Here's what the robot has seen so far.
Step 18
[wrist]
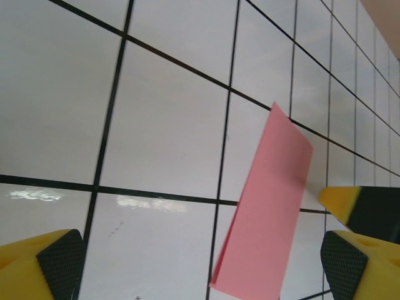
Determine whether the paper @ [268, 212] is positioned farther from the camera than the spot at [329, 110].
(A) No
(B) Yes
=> (A)
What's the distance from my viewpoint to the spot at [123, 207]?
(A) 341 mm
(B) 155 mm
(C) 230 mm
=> (B)
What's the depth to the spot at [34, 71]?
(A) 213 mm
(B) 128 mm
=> (B)
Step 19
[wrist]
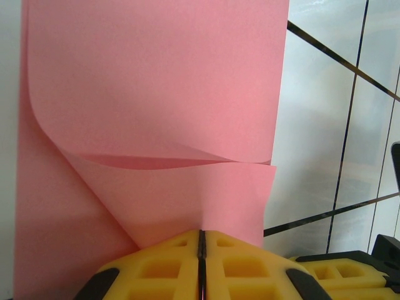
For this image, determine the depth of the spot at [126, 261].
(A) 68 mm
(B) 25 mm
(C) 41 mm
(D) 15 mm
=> (A)
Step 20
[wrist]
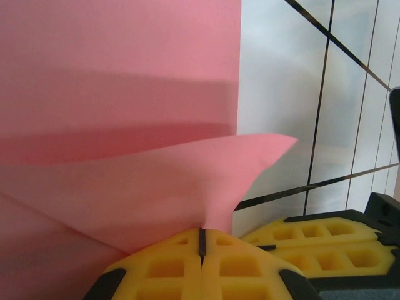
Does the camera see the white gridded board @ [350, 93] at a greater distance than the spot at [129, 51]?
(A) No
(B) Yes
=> (B)
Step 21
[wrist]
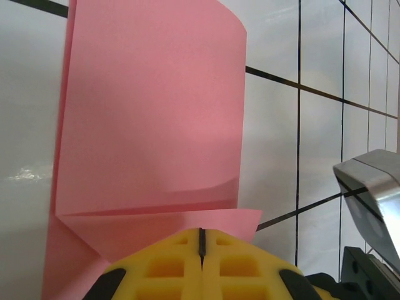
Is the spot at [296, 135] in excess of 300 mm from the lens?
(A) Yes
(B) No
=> (B)
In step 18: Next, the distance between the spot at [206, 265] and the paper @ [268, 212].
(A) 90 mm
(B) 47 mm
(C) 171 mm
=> (A)
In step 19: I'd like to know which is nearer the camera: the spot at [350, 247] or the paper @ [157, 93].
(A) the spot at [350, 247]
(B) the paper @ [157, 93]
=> (B)
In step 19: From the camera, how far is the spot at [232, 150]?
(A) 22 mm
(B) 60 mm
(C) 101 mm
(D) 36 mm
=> (C)
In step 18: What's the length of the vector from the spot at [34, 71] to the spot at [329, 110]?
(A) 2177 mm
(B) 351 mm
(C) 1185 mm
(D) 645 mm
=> (B)
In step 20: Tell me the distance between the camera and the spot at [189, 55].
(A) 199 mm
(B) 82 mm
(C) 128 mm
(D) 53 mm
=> (B)
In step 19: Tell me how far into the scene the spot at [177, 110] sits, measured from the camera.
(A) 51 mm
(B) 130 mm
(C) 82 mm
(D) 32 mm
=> (C)
